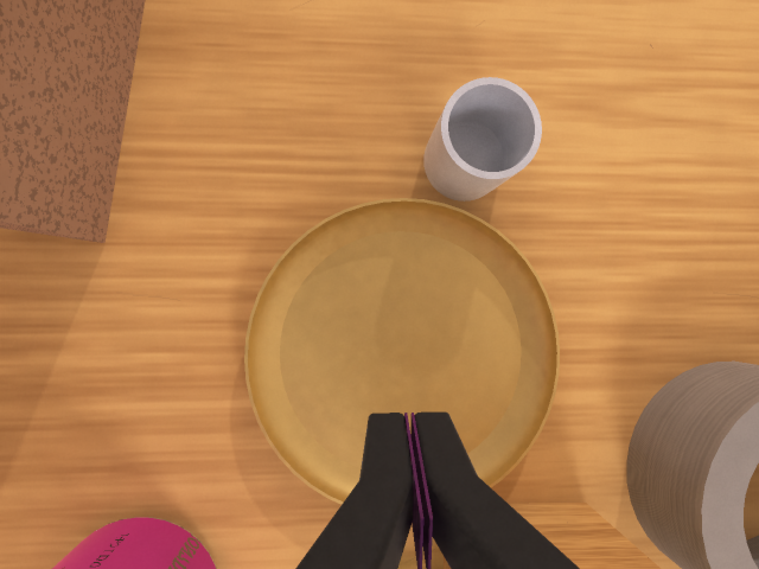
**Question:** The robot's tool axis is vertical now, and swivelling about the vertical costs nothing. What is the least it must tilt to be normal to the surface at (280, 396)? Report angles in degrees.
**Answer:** 24 deg

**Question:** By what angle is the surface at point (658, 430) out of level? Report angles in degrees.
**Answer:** 90 deg

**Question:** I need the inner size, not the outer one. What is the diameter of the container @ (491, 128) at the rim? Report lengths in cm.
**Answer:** 4 cm

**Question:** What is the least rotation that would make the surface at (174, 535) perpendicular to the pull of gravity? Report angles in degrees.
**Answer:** 90 deg

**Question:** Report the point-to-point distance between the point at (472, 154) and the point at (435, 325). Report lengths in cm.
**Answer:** 9 cm

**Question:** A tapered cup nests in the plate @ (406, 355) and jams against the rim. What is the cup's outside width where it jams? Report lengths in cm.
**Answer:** 14 cm

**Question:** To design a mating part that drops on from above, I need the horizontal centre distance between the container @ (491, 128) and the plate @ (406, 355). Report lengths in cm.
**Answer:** 10 cm

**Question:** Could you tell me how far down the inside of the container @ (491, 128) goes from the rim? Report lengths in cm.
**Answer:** 4 cm

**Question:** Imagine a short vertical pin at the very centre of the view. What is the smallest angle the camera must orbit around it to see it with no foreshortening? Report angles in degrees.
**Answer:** 86 deg

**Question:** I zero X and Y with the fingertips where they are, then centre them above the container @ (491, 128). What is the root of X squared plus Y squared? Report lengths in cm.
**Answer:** 11 cm

